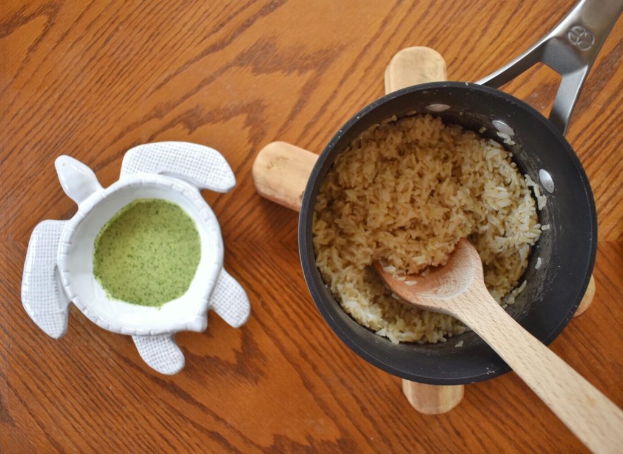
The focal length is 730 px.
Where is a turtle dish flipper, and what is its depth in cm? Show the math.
Pixel: (45, 281)
Endpoints: (42, 222), (49, 336)
Size in pixels = sqrt((49 - 42)^2 + (336 - 222)^2) = 114 px
True size ≈ 8.6 cm
Distance from the camera = focal length * true size / size in pixels = 730 * 8.6 / 114 = 55.1 cm
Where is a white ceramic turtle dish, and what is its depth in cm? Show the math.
Pixel: (80, 234)
Endpoints: (46, 331), (227, 166)
Size in pixels = sqrt((227 - 46)^2 + (331 - 166)^2) = 245 px
True size ≈ 18.5 cm
Distance from the camera = focal length * true size / size in pixels = 730 * 18.5 / 245 = 55.1 cm
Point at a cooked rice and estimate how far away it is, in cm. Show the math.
Pixel: (419, 219)
Endpoints: (320, 270), (516, 169)
Size in pixels = sqrt((516 - 320)^2 + (270 - 169)^2) = 220 px
True size ≈ 15.2 cm
Distance from the camera = focal length * true size / size in pixels = 730 * 15.2 / 220 = 50.4 cm
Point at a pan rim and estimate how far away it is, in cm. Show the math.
Pixel: (313, 270)
Endpoints: (316, 303), (575, 156)
Size in pixels = sqrt((575 - 316)^2 + (303 - 156)^2) = 298 px
True size ≈ 18.2 cm
Distance from the camera = focal length * true size / size in pixels = 730 * 18.2 / 298 = 44.6 cm
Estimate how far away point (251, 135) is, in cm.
57.2
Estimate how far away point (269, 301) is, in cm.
57.3
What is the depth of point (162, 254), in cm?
56.9
